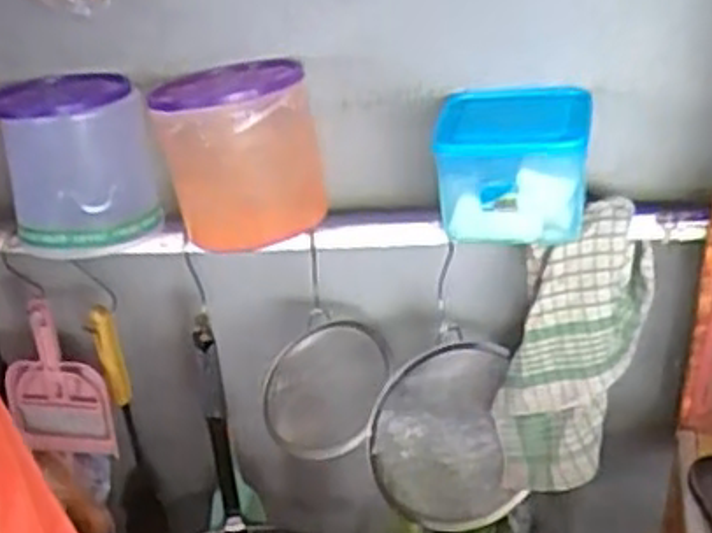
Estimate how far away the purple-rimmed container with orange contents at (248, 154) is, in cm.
96.7
